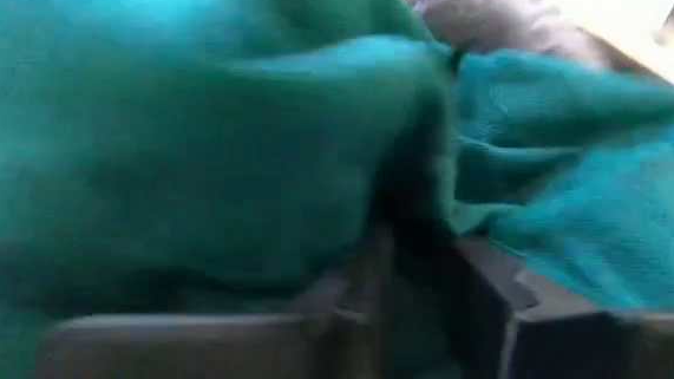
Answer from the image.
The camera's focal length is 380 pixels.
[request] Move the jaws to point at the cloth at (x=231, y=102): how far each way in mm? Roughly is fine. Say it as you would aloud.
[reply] Left by thirty-five millimetres, then up by forty-four millimetres.
